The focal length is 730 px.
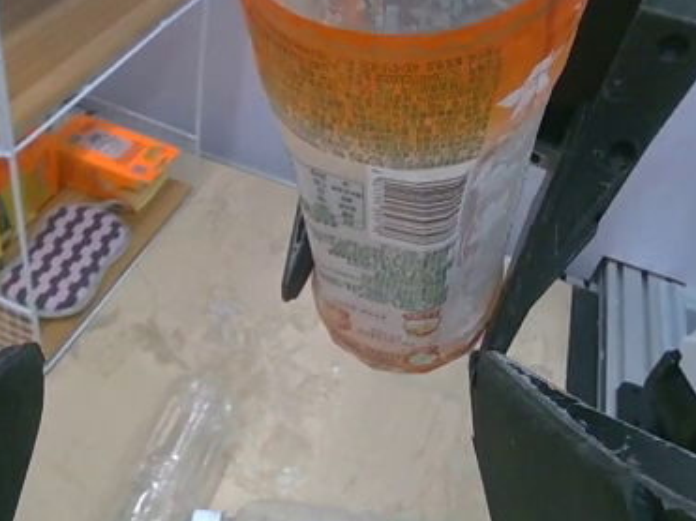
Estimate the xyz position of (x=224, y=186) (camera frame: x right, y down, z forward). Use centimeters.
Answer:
(-14.9, -8.9, 86.6)

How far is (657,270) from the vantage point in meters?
0.906

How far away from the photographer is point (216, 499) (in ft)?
1.916

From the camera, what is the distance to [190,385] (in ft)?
2.059

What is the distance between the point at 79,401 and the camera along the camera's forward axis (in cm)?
61.9

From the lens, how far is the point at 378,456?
0.647 metres

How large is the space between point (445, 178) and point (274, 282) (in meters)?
0.634

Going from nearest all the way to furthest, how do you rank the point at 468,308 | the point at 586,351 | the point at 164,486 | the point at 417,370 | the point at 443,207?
the point at 443,207 < the point at 468,308 < the point at 417,370 < the point at 164,486 < the point at 586,351

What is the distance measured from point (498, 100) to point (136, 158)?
2.287 feet

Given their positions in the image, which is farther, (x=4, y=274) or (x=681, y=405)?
(x=4, y=274)

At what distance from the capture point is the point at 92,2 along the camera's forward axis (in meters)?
0.610

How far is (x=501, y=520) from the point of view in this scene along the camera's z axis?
132 mm

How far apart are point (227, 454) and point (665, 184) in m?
0.560

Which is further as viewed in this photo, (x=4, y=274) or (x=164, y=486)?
(x=4, y=274)

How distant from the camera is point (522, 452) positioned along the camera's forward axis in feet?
0.388

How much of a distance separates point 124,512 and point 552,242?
16.97 inches

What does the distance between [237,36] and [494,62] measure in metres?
0.775

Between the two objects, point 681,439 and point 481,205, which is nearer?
point 481,205

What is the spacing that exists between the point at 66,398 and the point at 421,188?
1.808 feet

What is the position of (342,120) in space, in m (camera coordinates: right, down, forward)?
(-0.001, -0.025, 0.132)

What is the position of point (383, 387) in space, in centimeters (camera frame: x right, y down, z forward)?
(3.3, 12.0, 70.5)

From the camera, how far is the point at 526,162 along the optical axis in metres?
0.173

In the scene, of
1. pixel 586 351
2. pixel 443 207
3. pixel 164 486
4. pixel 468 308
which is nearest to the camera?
pixel 443 207
